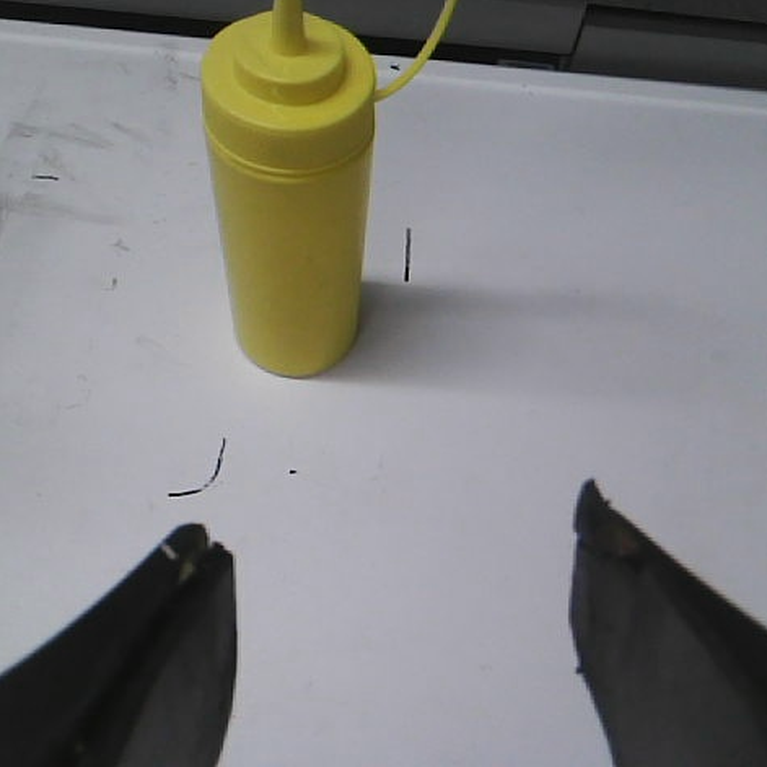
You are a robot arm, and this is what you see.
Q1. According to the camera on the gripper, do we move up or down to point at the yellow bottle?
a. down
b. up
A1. b

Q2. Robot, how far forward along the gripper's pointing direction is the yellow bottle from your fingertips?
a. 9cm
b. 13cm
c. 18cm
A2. c

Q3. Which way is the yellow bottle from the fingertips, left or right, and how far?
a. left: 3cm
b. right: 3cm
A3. a

